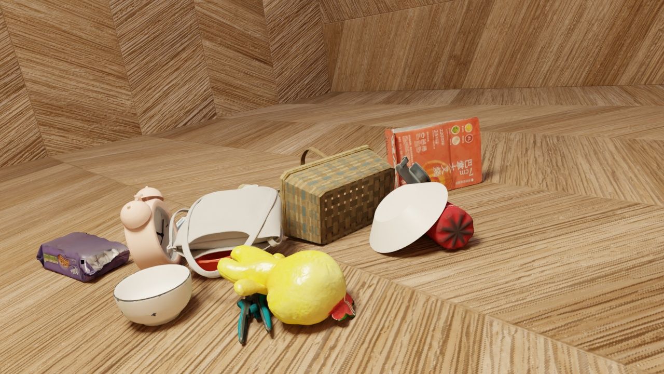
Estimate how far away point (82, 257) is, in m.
0.940
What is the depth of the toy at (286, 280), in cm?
69.1
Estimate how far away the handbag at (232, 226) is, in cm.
83.2
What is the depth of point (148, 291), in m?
0.704
